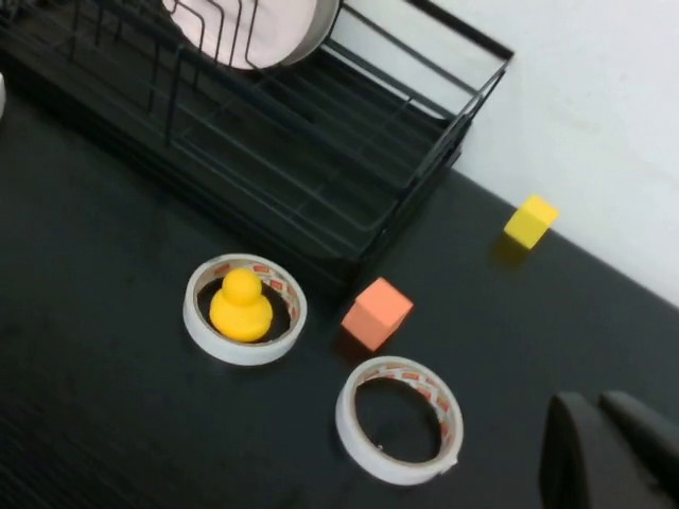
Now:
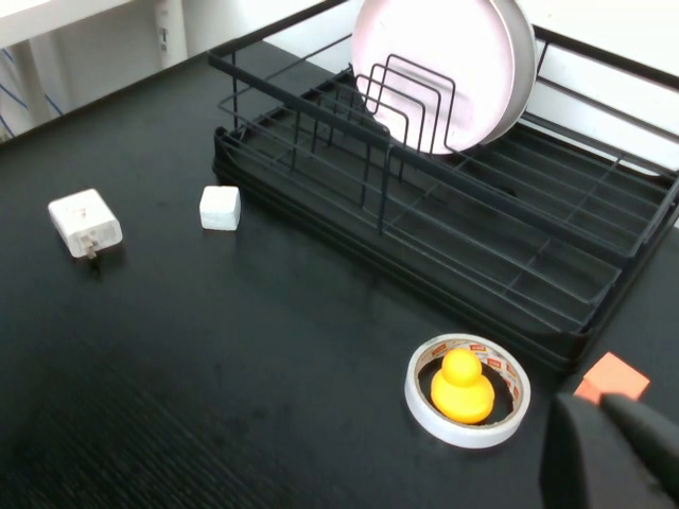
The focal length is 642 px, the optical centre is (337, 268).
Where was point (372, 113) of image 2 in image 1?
[170, 13]
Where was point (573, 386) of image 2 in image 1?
[346, 308]
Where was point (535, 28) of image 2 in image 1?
out of view
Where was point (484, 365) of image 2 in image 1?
[265, 286]
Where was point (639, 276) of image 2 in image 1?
[415, 210]
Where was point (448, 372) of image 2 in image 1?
[227, 291]
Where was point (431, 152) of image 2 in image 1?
[230, 64]
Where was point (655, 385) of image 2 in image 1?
[416, 308]
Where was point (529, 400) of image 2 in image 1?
[305, 320]
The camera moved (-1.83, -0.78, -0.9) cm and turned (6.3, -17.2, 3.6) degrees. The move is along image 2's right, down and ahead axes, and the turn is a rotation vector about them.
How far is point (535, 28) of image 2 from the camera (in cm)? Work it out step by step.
In image 1: out of view, so can't triangulate
Depth by eye ≈ 74.6 cm
